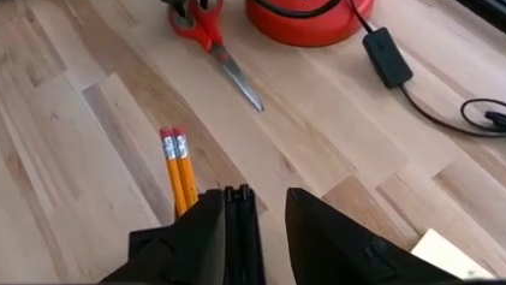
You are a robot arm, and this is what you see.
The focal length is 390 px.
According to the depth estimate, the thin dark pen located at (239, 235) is twenty-five centimetres from the camera.
